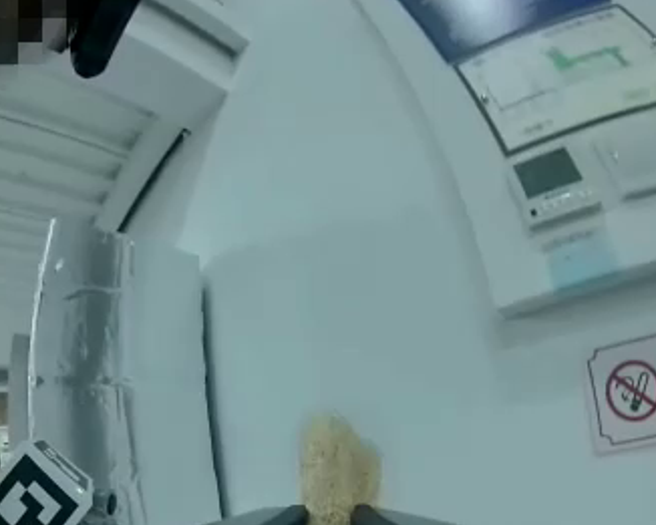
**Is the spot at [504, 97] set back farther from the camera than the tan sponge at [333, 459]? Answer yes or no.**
Yes

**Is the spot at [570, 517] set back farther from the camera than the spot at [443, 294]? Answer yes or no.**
No

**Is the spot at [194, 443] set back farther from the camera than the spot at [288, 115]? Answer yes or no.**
No

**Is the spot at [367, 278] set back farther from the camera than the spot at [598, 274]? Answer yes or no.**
Yes

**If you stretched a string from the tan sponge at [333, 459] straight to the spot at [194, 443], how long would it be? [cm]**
58.9 centimetres

